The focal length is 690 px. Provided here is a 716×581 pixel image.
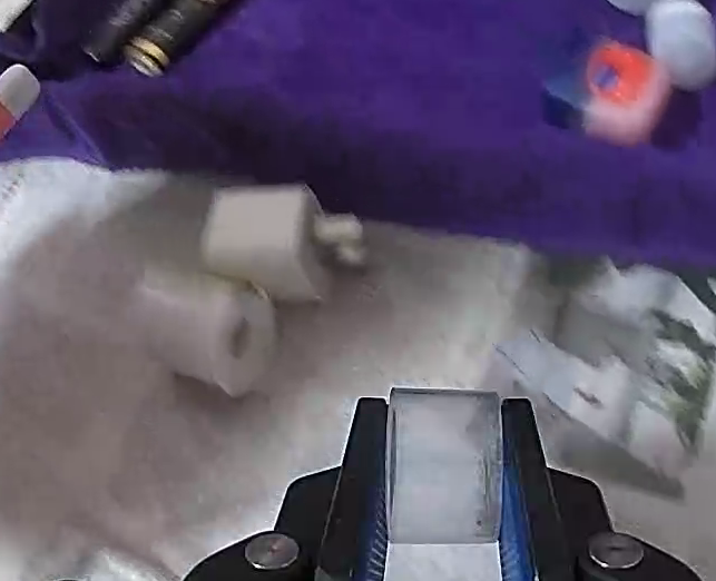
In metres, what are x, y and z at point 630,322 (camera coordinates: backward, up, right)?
(-0.174, -0.009, 0.073)

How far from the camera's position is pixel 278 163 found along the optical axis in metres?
0.20

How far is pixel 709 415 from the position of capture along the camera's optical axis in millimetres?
156

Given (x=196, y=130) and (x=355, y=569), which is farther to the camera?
(x=196, y=130)

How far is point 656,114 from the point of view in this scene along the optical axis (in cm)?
18.2

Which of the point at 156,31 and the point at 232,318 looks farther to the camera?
the point at 156,31

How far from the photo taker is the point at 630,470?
155 mm

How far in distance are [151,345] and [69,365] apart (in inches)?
1.84

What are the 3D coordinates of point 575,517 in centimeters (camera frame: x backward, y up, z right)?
(-8.7, -3.2, 2.9)

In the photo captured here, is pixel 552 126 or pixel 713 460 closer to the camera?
pixel 713 460

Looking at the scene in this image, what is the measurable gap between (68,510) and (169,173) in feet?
0.39

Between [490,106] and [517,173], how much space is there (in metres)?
0.06

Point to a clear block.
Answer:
(442,469)

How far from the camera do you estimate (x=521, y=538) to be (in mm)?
84

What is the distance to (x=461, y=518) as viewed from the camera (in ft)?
0.35

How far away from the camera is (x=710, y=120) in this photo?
19.1 cm

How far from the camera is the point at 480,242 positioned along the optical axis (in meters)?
0.20

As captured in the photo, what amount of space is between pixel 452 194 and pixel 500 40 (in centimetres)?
8.1
